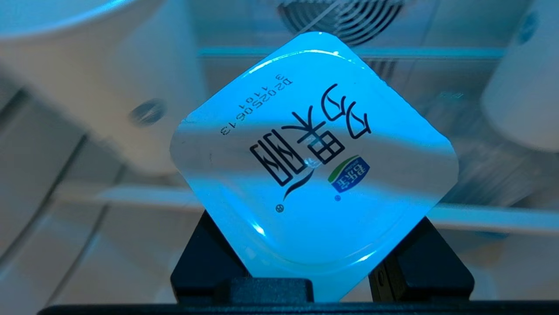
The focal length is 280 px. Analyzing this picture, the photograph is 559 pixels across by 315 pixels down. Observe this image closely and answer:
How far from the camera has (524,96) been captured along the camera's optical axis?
0.12 metres

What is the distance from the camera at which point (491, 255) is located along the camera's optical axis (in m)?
0.22

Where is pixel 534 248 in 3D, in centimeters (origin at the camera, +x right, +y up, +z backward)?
(16.6, -5.8, -18.3)

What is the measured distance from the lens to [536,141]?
13.0cm

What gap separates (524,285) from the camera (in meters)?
0.19

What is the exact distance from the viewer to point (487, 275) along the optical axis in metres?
0.23

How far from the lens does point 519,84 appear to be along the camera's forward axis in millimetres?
118

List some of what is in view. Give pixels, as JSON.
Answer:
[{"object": "fan grille", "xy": [345, 17]}]

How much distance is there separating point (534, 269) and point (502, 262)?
2.9 cm

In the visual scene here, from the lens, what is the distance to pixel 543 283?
179 millimetres

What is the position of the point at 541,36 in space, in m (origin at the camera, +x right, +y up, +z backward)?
(0.096, 0.045, -0.104)

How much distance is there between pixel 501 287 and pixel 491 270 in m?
0.01

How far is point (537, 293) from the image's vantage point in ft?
0.61
